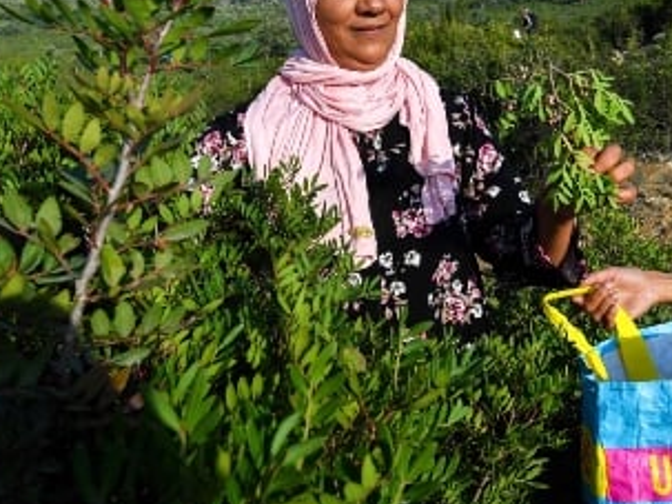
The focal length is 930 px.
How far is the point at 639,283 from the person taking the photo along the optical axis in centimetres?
195

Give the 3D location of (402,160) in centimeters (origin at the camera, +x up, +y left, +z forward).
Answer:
(24, -17, 241)

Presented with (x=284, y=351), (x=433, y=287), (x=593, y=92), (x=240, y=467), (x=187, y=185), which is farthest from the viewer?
(x=433, y=287)

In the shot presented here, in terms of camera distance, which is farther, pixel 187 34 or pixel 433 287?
pixel 433 287

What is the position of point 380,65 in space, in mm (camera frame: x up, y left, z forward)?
(499, -119, 2476)

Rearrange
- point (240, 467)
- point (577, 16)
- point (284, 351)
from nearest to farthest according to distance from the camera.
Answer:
point (240, 467) < point (284, 351) < point (577, 16)

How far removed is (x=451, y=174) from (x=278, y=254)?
0.75 metres

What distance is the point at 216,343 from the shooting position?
121 centimetres

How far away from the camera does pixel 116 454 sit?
82cm

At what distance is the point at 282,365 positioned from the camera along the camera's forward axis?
4.55ft

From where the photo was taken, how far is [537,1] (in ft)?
190

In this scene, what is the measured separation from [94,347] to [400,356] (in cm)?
48

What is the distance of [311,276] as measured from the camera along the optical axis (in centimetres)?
163

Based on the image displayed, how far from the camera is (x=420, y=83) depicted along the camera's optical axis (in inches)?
97.3

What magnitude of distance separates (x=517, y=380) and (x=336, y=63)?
1.09 metres

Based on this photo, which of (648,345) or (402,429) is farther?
(648,345)

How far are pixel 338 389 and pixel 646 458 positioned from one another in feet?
2.51

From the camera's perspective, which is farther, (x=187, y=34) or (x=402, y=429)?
(x=402, y=429)

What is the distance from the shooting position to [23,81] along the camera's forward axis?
10.8 feet

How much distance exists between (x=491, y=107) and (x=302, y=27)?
1.83 ft

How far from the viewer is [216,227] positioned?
81.1 inches

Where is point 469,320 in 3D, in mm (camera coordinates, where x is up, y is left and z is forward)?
(-174, -340, 2369)

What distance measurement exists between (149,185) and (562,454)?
138 centimetres
